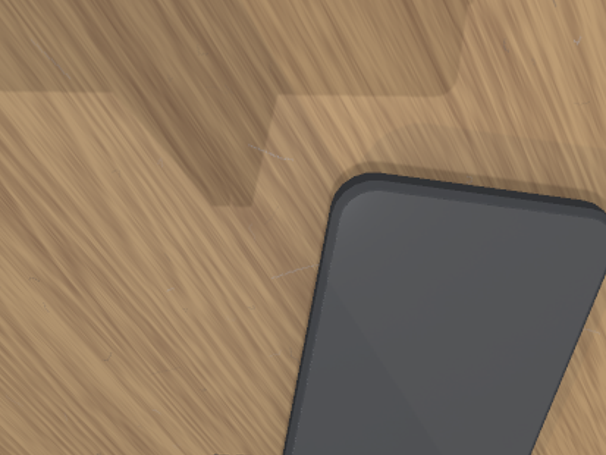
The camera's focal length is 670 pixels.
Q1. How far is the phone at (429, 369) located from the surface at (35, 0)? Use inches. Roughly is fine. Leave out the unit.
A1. 5

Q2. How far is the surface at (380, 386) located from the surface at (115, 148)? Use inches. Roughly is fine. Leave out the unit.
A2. 4

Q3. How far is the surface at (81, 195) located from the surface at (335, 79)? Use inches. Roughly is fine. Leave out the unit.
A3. 3

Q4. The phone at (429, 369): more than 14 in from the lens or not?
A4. no

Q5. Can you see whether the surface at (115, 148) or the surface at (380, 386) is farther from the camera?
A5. surface at (380, 386)

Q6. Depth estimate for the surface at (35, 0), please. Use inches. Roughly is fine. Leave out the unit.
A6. 6

